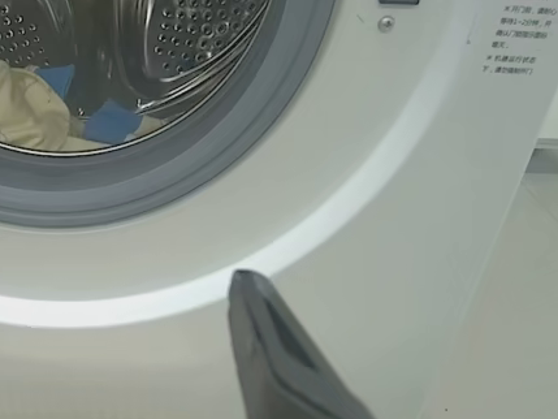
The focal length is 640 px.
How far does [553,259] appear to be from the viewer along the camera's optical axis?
1066 mm

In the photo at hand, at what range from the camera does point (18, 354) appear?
1.512 ft

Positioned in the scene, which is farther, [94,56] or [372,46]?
[94,56]

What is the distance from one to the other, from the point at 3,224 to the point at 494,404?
0.593m

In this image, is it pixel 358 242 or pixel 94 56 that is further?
pixel 94 56

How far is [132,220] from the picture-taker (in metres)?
0.435

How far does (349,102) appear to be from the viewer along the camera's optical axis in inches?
15.97

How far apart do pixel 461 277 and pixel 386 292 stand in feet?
0.158

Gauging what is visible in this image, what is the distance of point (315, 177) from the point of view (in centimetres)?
43.0

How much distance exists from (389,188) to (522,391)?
491 millimetres

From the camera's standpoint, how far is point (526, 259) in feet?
3.457

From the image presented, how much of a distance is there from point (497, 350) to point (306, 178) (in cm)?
53.1

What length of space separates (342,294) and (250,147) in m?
0.127

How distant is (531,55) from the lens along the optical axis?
389 millimetres

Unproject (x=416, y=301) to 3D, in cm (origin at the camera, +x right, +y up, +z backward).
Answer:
(9.1, -6.3, -48.1)

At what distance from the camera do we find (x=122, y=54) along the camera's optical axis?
63.2 cm

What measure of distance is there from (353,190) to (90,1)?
0.354 m

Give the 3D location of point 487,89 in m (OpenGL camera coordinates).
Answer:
(0.112, 0.068, -0.396)

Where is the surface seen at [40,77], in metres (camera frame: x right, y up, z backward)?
(-0.214, 0.122, -0.553)

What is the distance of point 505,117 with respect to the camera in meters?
0.409
